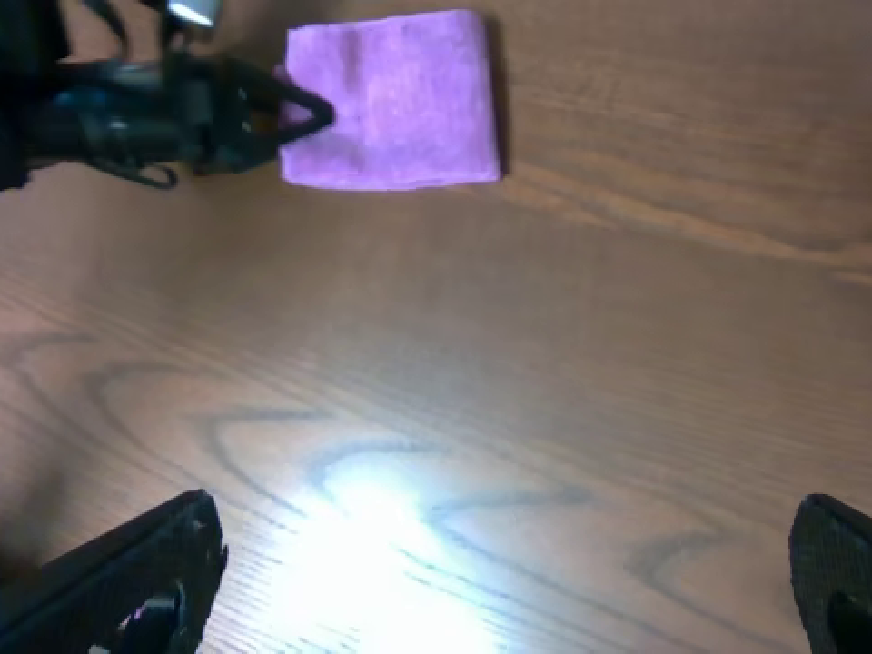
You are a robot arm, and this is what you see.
Q: What forward distance along the gripper's pointing direction separates the fingertips from the purple cloth at pixel (400, 71)?
Options: 176 millimetres | 263 millimetres | 118 millimetres | 394 millimetres
A: 394 millimetres
Q: Work out whether, in its camera frame, the gripper shifts up or down to point straight at the purple cloth at pixel (400, 71).
Options: down | up
A: up
Q: From the wrist camera, does the purple cloth at pixel (400, 71) show up left or right of the gripper?
Options: left | right
A: left
